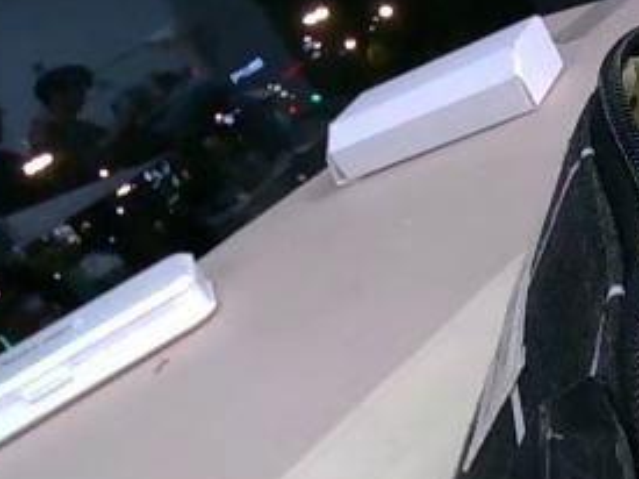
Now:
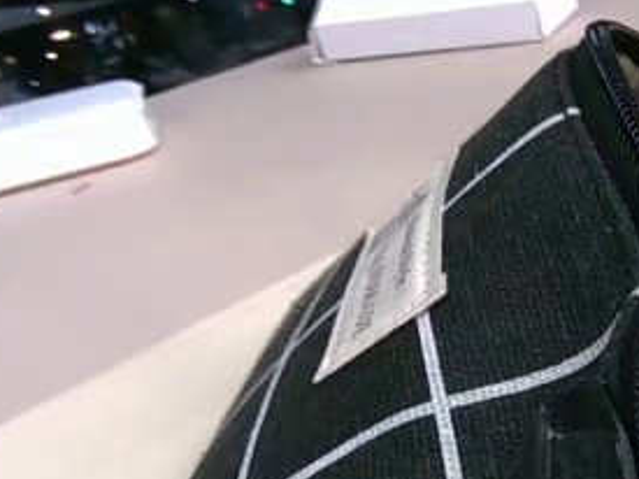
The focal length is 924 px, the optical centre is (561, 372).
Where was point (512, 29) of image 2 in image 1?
[506, 106]
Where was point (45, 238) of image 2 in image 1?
[137, 426]
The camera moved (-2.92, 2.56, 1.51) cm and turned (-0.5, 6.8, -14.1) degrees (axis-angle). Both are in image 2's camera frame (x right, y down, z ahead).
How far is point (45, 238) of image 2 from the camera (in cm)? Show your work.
Same point in image 1: (137, 426)
Lens distortion: too large to triangulate
Depth: about 41.1 cm
